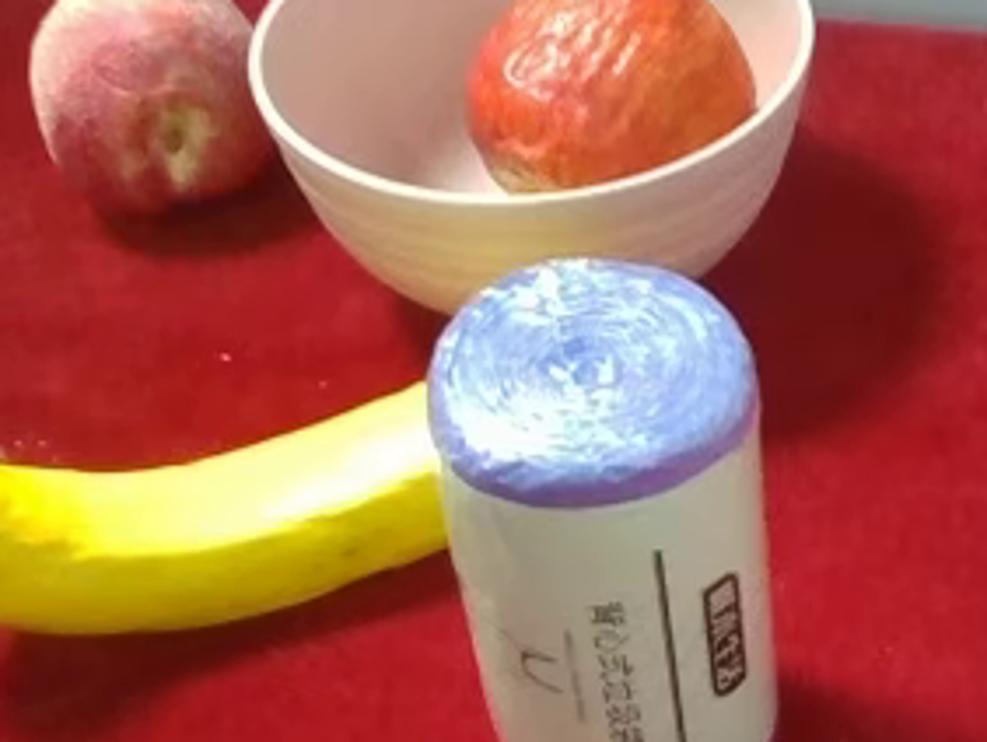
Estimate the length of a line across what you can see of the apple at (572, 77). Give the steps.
True size ≈ 7.0 cm
Opposite edges: (471, 128), (712, 8)
Size in pixels = √((712 − 471)² + (128 − 8)²) = 269 px
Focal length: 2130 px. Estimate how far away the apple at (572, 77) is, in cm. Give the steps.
Distance from the camera = focal length × true size / size in pixels = 2130 × 7.0 / 269 = 55.4 cm
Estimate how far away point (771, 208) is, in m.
0.598
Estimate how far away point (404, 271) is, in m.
0.526
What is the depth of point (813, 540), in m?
0.505
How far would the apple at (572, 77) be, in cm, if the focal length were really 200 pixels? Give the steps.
Distance from the camera = focal length × true size / size in pixels = 200 × 7.0 / 269 = 5.2 cm
